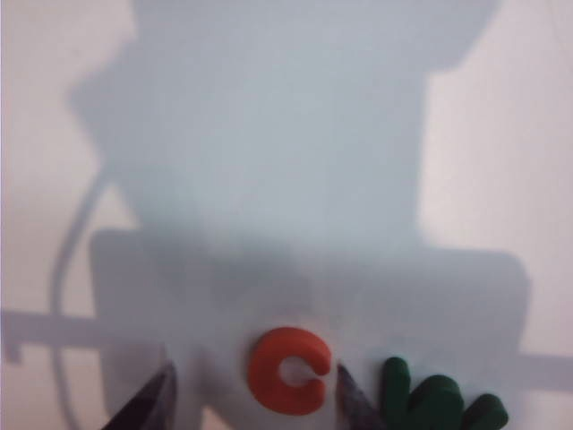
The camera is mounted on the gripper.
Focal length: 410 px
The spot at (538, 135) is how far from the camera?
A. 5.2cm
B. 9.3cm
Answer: B
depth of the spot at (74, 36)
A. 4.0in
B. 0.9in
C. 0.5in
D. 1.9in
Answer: A
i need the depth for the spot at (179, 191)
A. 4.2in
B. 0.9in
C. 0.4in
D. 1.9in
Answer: A
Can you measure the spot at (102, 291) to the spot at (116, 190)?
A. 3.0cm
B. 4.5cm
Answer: A
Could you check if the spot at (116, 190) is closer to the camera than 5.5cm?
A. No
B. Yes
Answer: A
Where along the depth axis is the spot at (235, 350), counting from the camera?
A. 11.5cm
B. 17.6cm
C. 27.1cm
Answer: A
